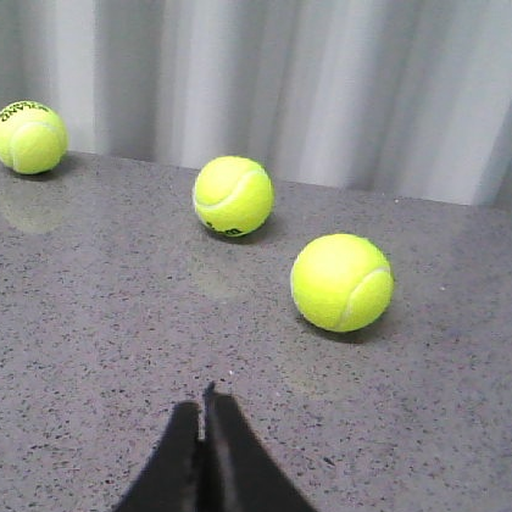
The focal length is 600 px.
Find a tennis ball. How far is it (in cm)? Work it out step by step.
Position in the image: (340, 274)
Opposite edges: (290, 282), (393, 282)
Size in the image = 393 - 290 = 103 px
Real size ~ 6.6 cm
Depth = focal length * real size / size in the image = 600 * 6.6 / 103 = 38.4 cm
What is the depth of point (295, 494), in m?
0.080
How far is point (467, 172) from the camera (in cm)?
60.7
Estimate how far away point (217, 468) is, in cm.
8.8
